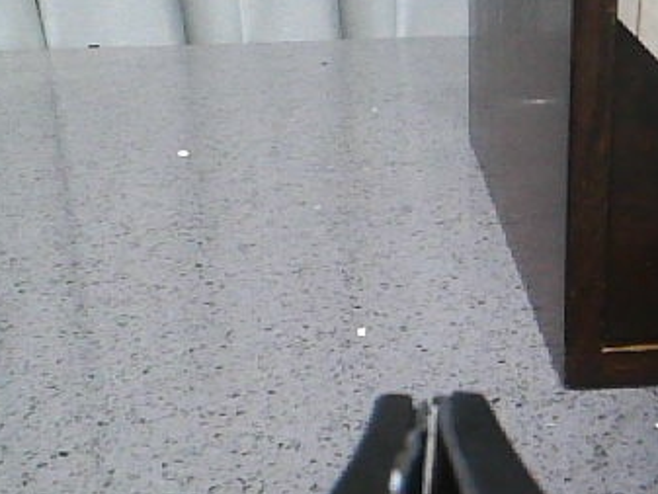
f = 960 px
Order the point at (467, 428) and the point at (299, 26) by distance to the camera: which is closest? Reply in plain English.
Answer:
The point at (467, 428), by the look of it.
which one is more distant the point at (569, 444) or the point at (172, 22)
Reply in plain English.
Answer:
The farther one is the point at (172, 22).
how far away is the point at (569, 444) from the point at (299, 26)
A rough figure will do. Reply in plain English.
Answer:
They're about 53 cm apart.
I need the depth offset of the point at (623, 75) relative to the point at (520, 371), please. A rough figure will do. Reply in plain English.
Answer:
-6 cm, approximately.
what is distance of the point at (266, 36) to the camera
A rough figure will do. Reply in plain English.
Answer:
Around 75 cm.
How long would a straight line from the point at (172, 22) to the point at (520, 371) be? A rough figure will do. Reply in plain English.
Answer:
They're about 52 cm apart.
